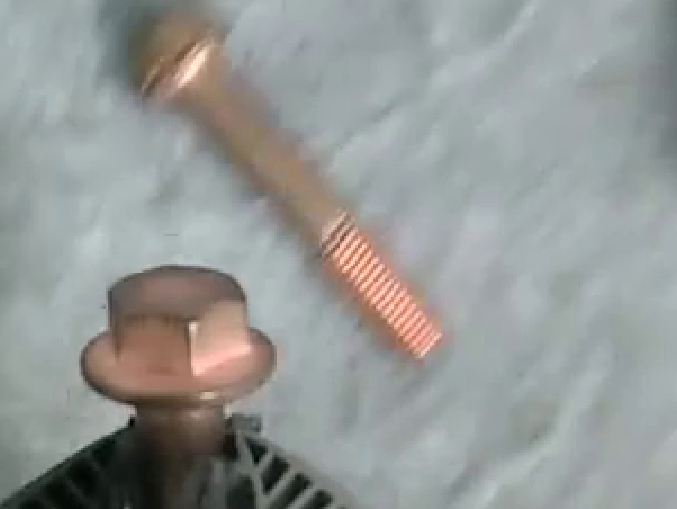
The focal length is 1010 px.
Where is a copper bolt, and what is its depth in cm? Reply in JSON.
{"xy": [185, 73], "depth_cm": 17.5}
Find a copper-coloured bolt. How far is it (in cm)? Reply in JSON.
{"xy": [181, 352], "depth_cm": 10.6}
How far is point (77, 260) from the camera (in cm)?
18.7
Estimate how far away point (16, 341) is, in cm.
18.6
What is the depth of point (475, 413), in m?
0.189
